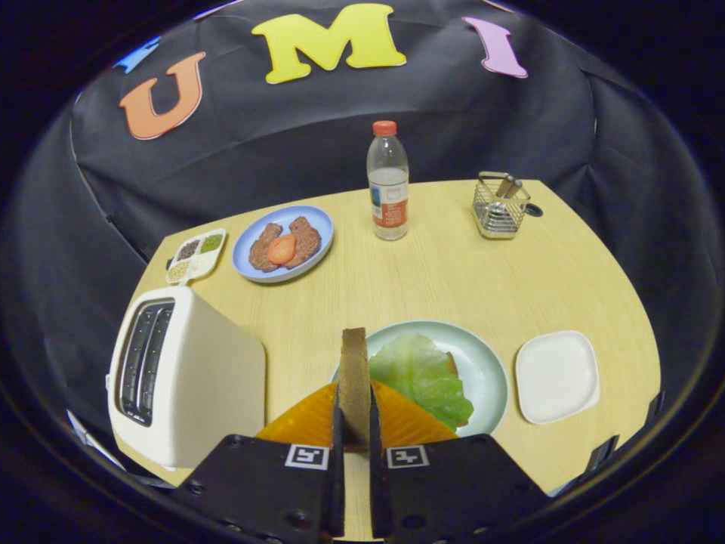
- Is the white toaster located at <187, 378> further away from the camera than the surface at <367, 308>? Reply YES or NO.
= NO
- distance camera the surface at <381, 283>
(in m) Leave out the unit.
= 0.369
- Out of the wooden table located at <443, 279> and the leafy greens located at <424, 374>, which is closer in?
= leafy greens
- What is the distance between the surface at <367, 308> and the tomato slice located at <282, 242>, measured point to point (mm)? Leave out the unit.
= 203
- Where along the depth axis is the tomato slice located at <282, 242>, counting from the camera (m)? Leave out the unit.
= 0.412
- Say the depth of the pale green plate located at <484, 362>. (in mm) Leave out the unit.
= 248
